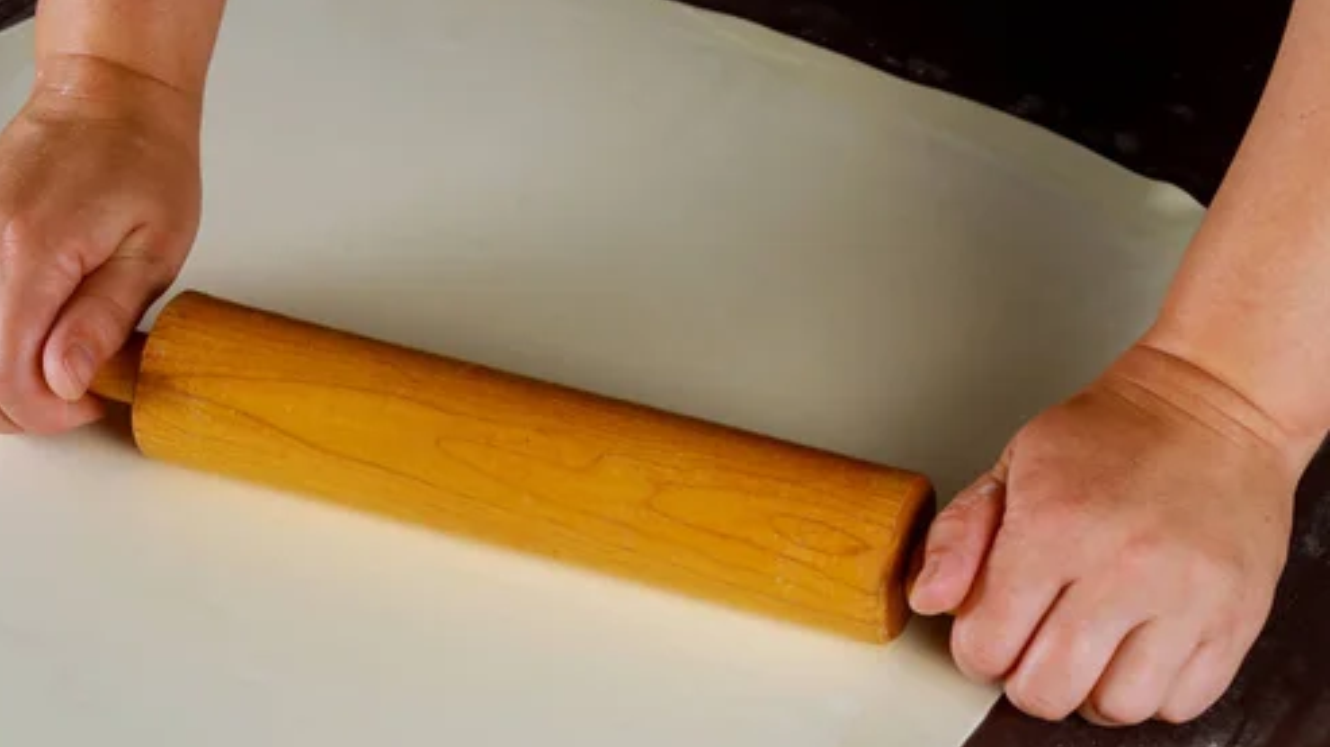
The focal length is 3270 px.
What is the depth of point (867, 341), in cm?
109.6
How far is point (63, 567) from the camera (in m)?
1.017
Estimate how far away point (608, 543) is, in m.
0.995
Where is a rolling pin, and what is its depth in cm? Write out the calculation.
Pixel: (522, 462)
Opposite edges: (109, 365), (902, 559)
Apparent size = √((902 − 109)² + (559 − 365)²) = 816 px
Real size ≈ 25.0 cm
Depth = focal length × real size ÷ apparent size = 3270 × 25.0 ÷ 816 = 100.2 cm
